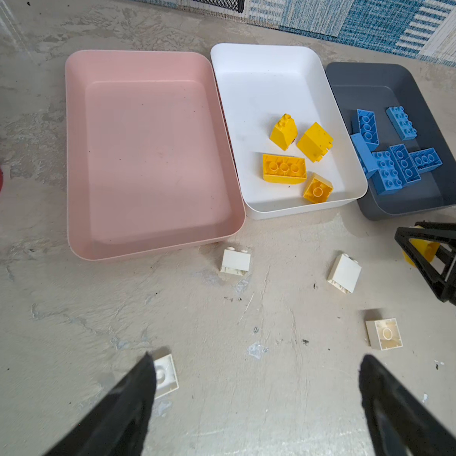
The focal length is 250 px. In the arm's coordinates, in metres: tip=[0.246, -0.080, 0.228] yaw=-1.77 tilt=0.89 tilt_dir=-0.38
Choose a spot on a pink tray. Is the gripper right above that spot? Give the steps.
Pink tray: at (151, 158)
Where the gripper would land: (212, 348)
Gap right in the picture ≈ -0.095 m
Gap up in the picture ≈ 0.219 m
Picture right, in the arm's axes = (cos(yaw), sin(yaw)) = (cos(-1.77), sin(-1.77)) = (-0.198, -0.980)
Picture up, in the arm's axes = (-sin(yaw), cos(yaw)) = (0.980, -0.198)
Move = gap right × picture right + gap up × picture up = -0.095 × (-0.198, -0.980) + 0.219 × (0.980, -0.198) = (0.233, 0.050) m
Target = tip + move = (0.246, -0.080) + (0.233, 0.050) = (0.479, -0.030) m
Distance to move = √(0.233² + 0.050²) = 0.238 m
Lined up (within 0.02 m)? 0.238 ≥ 0.02, so no
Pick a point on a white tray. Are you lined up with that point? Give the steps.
White tray: at (262, 79)
Where the gripper would land: (212, 348)
Gap right in the picture ≈ 0.061 m
Gap up in the picture ≈ 0.394 m
Picture right, in the arm's axes = (cos(yaw), sin(yaw)) = (cos(-1.77), sin(-1.77)) = (-0.198, -0.980)
Picture up, in the arm's axes = (-sin(yaw), cos(yaw)) = (0.980, -0.198)
Move = gap right × picture right + gap up × picture up = 0.061 × (-0.198, -0.980) + 0.394 × (0.980, -0.198) = (0.374, -0.138) m
Target = tip + move = (0.246, -0.080) + (0.374, -0.138) = (0.620, -0.218) m
Distance to move = √(0.374² + (-0.138)²) = 0.399 m
Lined up (within 0.02 m)? 0.399 ≥ 0.02, so no
